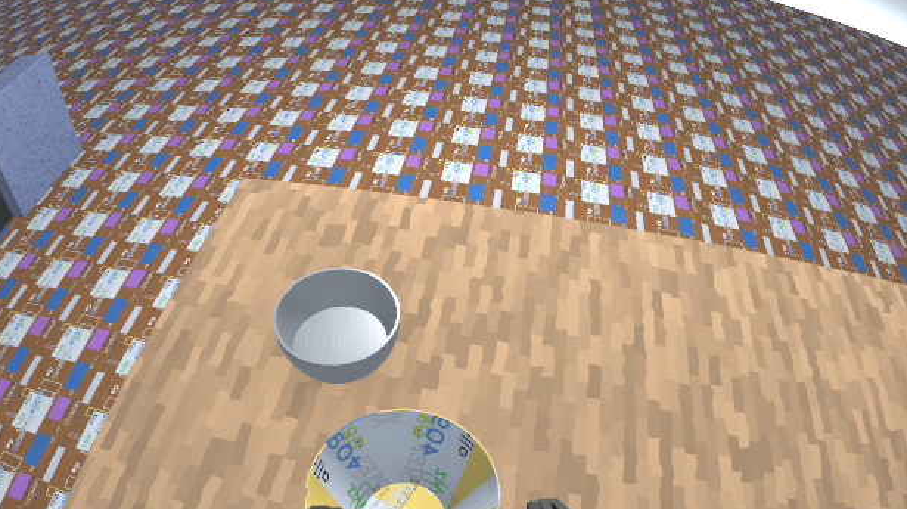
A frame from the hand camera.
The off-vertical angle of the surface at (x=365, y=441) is 29°.
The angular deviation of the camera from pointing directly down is 46°.
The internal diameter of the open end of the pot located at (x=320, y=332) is 0.102 m.
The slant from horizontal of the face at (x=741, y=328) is 0°.
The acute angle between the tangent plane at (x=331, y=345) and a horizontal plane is 0°.
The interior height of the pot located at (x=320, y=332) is 0.040 m.
